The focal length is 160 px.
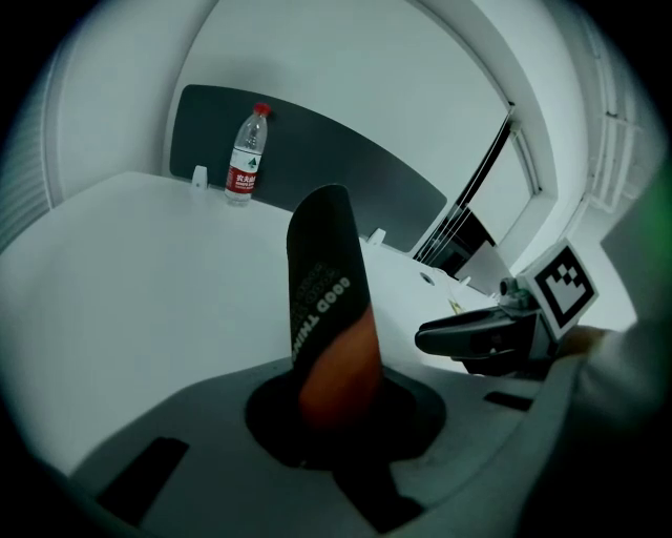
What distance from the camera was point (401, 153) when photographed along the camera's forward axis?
19.38 inches

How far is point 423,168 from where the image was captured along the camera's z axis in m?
0.534

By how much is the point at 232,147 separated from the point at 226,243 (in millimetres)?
255

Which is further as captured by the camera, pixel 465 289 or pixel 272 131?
pixel 465 289

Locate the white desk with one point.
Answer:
(137,284)

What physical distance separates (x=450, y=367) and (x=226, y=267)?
0.427 m

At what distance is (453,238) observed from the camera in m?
0.961

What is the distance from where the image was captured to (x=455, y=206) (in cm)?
74.6

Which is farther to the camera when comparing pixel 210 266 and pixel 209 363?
pixel 210 266

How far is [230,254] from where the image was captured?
0.713 ft

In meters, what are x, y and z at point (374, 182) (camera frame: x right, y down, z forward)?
(0.095, -0.228, 0.382)

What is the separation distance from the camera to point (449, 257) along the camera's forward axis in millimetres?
1106

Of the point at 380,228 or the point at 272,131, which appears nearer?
the point at 272,131

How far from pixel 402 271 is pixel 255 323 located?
16.30 inches

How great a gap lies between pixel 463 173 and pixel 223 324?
37.98 inches

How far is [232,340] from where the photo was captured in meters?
0.137

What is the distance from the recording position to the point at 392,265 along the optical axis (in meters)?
0.455

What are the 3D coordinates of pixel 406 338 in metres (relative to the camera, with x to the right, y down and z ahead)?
(0.120, 0.125, 0.251)
